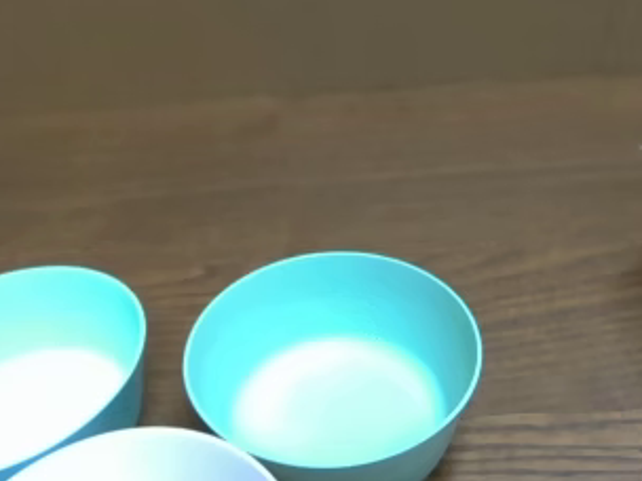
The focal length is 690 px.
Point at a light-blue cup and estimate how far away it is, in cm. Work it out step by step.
Position in the image: (332, 349)
Edges: (243, 279), (441, 458)
Apparent size = sqrt((441 - 243)^2 + (458 - 279)^2) = 267 px
True size: about 11.6 cm
Distance from the camera = focal length * true size / apparent size = 690 * 11.6 / 267 = 30.0 cm
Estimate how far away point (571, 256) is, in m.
0.389
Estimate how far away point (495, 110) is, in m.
0.555
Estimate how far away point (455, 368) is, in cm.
28.7
